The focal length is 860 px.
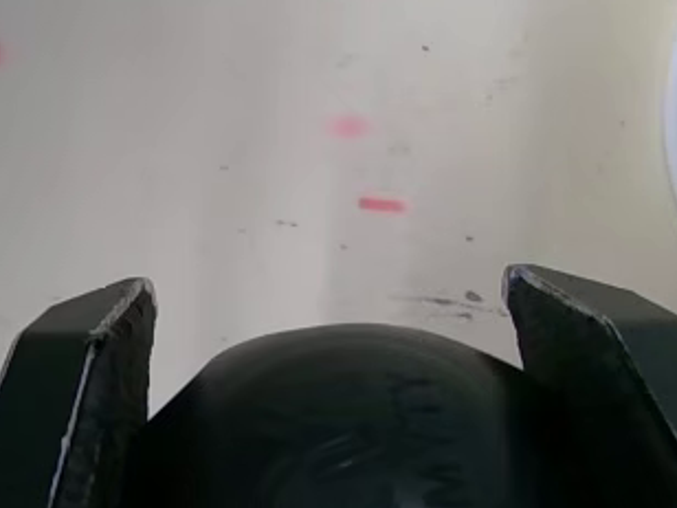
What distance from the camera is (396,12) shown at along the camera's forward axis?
0.619 feet

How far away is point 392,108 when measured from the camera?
0.19 metres

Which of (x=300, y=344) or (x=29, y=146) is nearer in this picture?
(x=300, y=344)

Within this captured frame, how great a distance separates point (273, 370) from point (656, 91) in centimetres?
16.5

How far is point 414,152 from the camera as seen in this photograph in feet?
0.62

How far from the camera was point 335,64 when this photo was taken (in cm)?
18.3

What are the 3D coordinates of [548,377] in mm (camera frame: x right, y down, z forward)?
(21, 12, 89)

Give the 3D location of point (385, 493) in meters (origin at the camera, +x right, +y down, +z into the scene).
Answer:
(0.003, 0.019, 0.068)

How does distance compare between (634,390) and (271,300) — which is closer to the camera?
(634,390)

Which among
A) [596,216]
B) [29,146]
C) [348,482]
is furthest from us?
[596,216]

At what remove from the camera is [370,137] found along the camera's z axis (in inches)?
7.28

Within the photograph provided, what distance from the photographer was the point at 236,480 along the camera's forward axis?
0.07 metres

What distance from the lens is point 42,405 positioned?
66mm

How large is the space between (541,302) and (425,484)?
0.095 feet

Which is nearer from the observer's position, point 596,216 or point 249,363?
point 249,363

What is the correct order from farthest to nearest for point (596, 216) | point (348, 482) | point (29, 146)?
point (596, 216), point (29, 146), point (348, 482)

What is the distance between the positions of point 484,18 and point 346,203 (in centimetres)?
5.4

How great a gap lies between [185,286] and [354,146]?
0.05m

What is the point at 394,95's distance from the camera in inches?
7.37

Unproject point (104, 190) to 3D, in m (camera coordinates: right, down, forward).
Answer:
(-0.046, -0.012, 0.165)

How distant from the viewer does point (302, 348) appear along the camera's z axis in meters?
0.08

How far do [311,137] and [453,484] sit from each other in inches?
4.70

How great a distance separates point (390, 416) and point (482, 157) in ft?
0.42
